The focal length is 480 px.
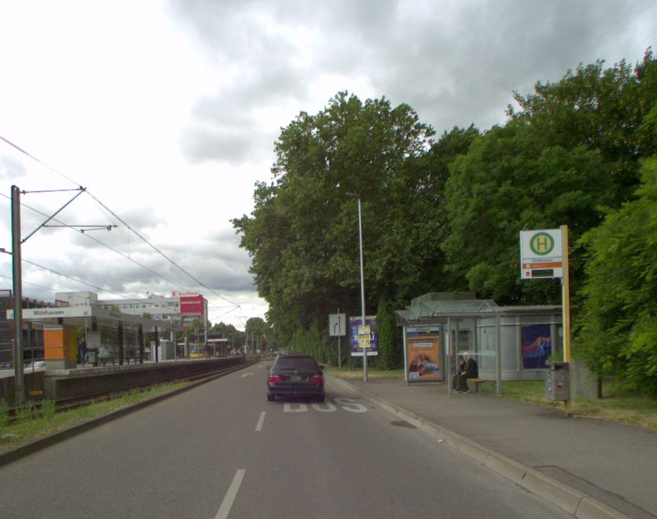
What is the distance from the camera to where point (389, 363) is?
3305 centimetres

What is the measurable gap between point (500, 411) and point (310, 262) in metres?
28.8

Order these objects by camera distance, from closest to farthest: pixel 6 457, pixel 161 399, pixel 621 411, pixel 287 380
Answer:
pixel 6 457, pixel 621 411, pixel 287 380, pixel 161 399

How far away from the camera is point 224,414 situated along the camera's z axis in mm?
11177

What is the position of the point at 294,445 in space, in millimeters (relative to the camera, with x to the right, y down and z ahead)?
(-552, 2936, 7335)

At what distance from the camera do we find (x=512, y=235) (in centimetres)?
2593

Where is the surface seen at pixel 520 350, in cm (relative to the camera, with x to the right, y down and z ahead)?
(736, 361, 1979)

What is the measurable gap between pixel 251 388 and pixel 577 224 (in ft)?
60.0

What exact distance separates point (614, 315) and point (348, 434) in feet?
21.2

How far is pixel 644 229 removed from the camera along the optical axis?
8767mm

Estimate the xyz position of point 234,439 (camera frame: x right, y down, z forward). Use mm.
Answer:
(-1643, 3061, 7823)

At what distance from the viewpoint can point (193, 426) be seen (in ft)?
29.6

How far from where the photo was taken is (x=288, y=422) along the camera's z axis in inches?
395

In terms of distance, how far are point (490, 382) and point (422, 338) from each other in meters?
2.73

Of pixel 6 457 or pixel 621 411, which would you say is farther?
pixel 621 411

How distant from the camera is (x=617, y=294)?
9.83 m

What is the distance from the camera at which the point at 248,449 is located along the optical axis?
23.0ft

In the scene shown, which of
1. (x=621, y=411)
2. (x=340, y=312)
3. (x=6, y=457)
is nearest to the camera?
(x=6, y=457)

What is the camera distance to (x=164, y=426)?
29.6ft

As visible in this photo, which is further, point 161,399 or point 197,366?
point 197,366

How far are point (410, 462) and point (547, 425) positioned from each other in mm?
3103

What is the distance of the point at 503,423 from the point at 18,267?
15257 millimetres

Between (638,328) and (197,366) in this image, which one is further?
(197,366)
